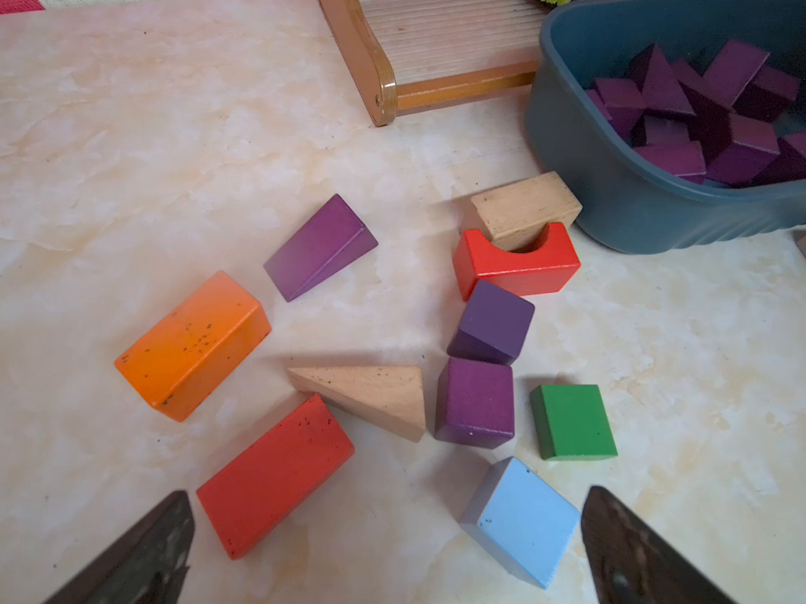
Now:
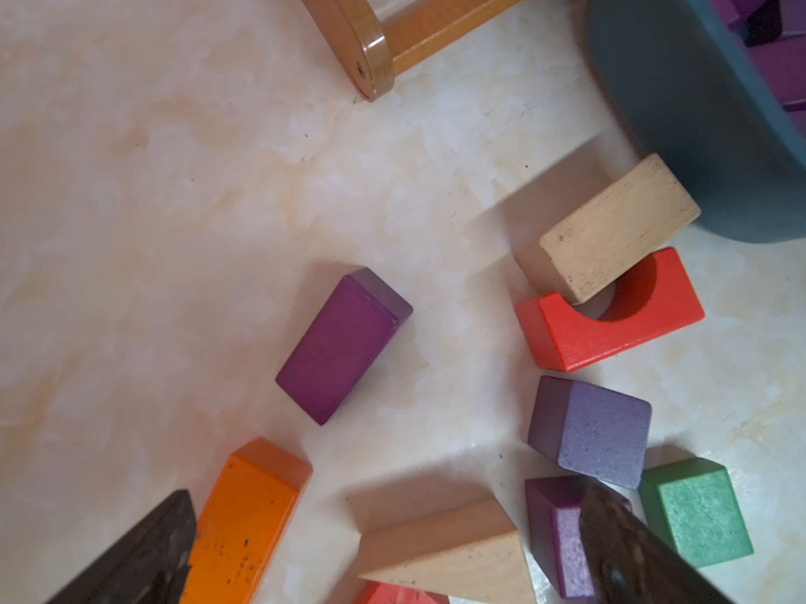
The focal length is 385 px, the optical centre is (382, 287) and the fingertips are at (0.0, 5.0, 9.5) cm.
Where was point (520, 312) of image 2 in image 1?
[455, 259]
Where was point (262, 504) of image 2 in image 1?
[230, 304]
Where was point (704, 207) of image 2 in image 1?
[589, 214]
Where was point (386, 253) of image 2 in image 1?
[368, 209]
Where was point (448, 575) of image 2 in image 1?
[358, 383]
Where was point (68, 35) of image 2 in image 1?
[200, 59]
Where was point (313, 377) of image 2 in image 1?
[292, 261]
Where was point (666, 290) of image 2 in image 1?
[554, 244]
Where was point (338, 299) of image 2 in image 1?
[327, 208]
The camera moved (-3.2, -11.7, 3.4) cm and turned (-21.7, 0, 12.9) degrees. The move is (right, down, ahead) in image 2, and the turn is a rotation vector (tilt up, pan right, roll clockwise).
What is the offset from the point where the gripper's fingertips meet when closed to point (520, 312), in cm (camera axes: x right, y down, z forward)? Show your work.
Match in image 1: (455, 259)
Lens distortion: small
Without the rotation = (455, 259) rotated by (21.7, 0, -12.9) degrees = (437, 83)
Disparity in y = 83 − 312 = -229 px
Pixels from centre = 83 − 287 = -204 px
Depth = (focal length × move down − pixels from centre × move ahead) / disparity = (385 × (-11.7) − (-204) × 3.4) / (-229) = (-4504.5 − (-693.6)) / (-229) = -3810.9 / (-229) = 16.6 cm
Right of the camera = (x − centre x) × depth / focal length = (520 − 382) × 16.6 / 385 = 6.0 cm
Down from the camera = (y − centre y) × depth / focal length = (312 − 287) × 16.6 / 385 = 1.1 cm
Offset = (right, down, depth) − fingertips = (6.0, 1.1, 16.6) − (0.0, 5.0, 9.5) = (6.0, -3.9, 7.1) cm
Between the fingers? no
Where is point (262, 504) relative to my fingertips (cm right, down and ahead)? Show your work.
Match in image 1: (230, 304)
Lens distortion: small
Without the rotation = (230, 304) rotated by (21.7, 0, -12.9) degrees = (215, 191)
Disparity in y = 191 − 504 = -313 px
Pixels from centre = 191 − 287 = -96 px
Depth = (focal length × move down − pixels from centre × move ahead) / disparity = (385 × (-11.7) − (-96) × 3.4) / (-313) = (-4504.5 − (-326.4)) / (-313) = -4178.1 / (-313) = 13.3 cm
Right of the camera ≈ -4.2 cm
Down from the camera ≈ 7.0 cm
Offset = (right, down, depth) − fingertips = (-4.2, 7.0, 13.3) − (0.0, 5.0, 9.5) = (-4.2, 2.0, 3.8) cm
Between the fingers? no
